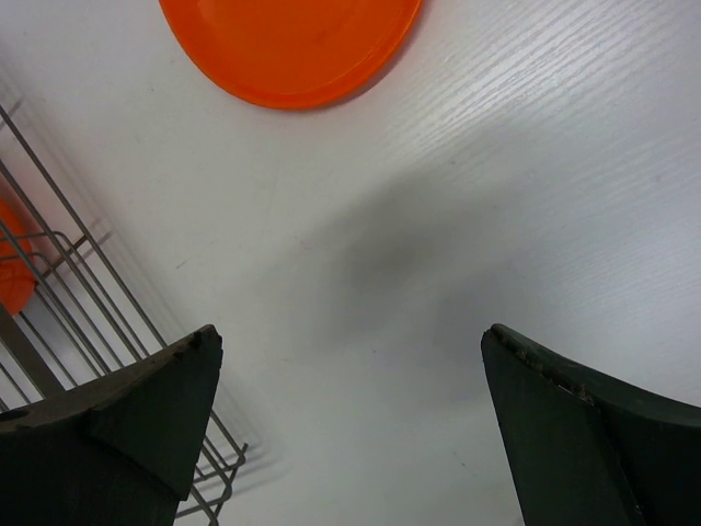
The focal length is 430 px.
Centering the tool tip on the flat orange plate at [290, 45] calls for a sideways translation of 3.0 centimetres to the left.
In the pointing direction, the distance still to close between the jaws and the flat orange plate at [290, 45] is 14.9 centimetres.
